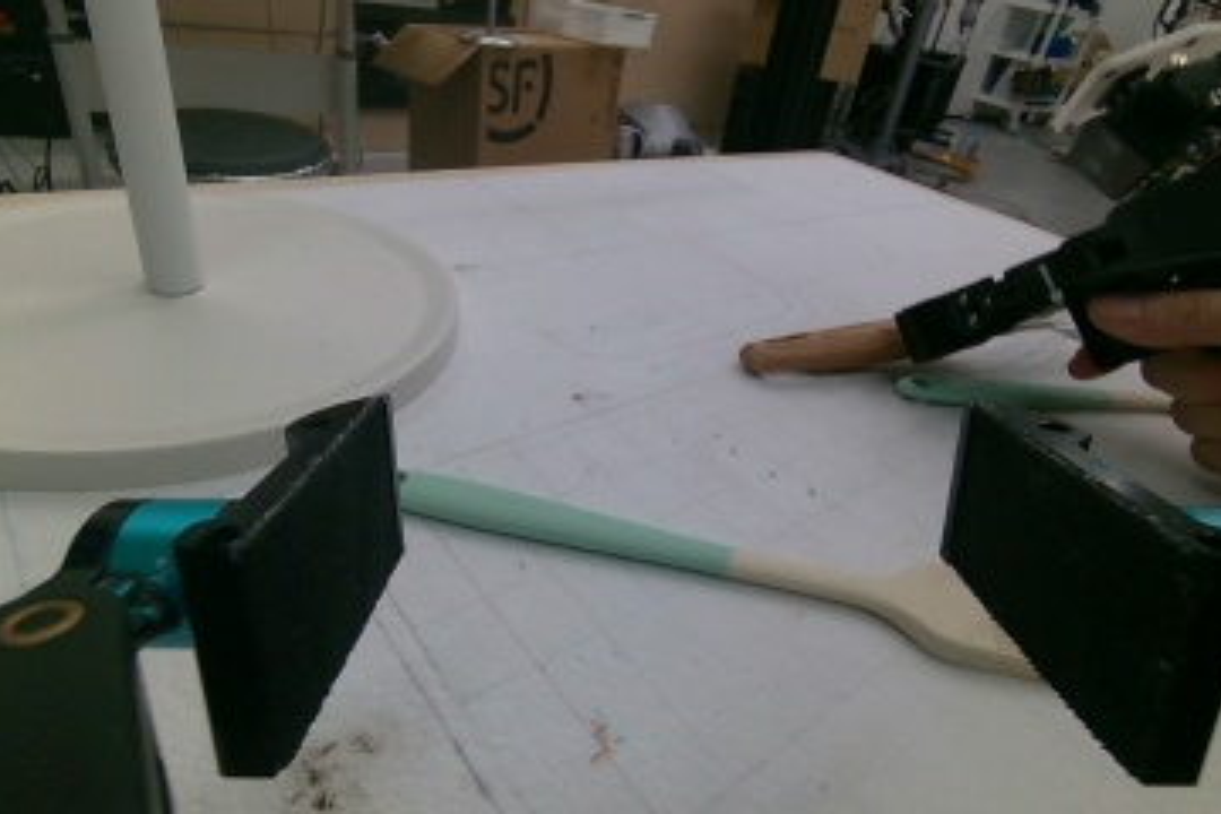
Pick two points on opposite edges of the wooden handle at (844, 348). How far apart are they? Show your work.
Real size: about 6.9 cm
Edge pixels: (745, 365), (899, 340)
Apparent size = sqrt((899 - 745)^2 + (365 - 340)^2) = 156 px
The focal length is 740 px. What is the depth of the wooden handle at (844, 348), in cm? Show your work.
Distance from the camera = focal length * real size / apparent size = 740 * 6.9 / 156 = 32.7 cm
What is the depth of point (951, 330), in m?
0.295
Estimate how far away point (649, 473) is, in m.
0.245
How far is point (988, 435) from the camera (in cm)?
9.4
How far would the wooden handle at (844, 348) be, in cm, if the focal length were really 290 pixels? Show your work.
Distance from the camera = focal length * real size / apparent size = 290 * 6.9 / 156 = 12.8 cm
